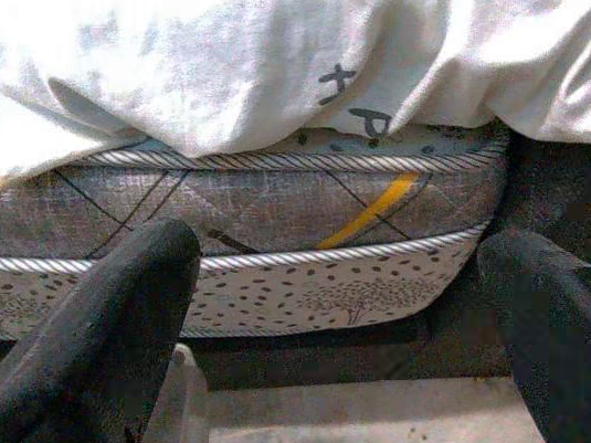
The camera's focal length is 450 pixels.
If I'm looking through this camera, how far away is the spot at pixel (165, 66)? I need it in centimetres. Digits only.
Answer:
19.2
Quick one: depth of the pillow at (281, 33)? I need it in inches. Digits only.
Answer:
7.4
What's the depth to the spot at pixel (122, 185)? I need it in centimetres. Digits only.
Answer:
23.9
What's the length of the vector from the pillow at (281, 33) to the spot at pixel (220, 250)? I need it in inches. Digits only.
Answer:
5.3
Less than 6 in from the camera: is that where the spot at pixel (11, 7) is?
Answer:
no
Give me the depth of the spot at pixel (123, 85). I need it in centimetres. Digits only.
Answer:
19.5
